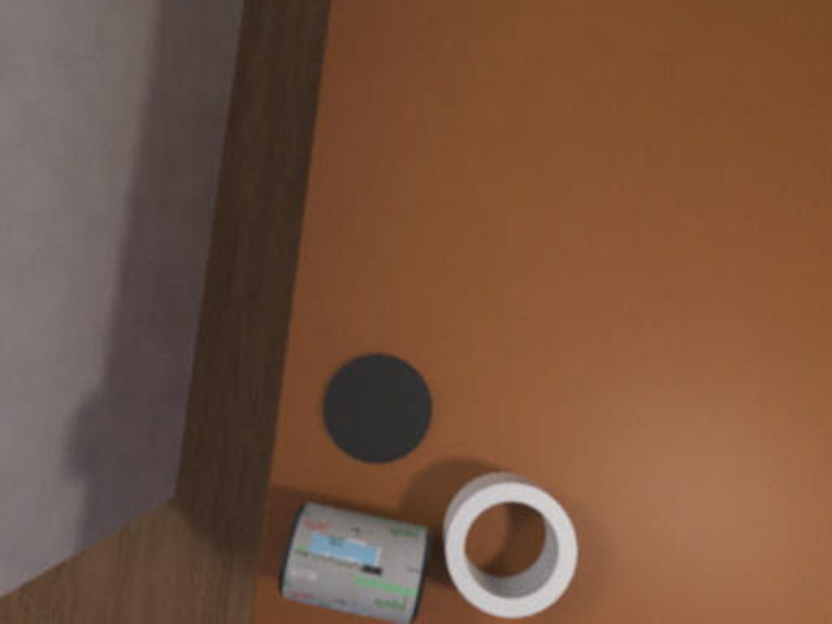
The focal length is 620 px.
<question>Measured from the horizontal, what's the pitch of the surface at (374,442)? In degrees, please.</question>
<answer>~0 degrees</answer>
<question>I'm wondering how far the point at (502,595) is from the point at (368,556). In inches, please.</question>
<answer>~5 in</answer>
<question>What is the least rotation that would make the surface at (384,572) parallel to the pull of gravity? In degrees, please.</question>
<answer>~77 degrees</answer>
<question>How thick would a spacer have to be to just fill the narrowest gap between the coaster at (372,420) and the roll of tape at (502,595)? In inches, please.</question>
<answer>~2 in</answer>
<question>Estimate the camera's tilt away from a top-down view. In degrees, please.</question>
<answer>~4 degrees</answer>
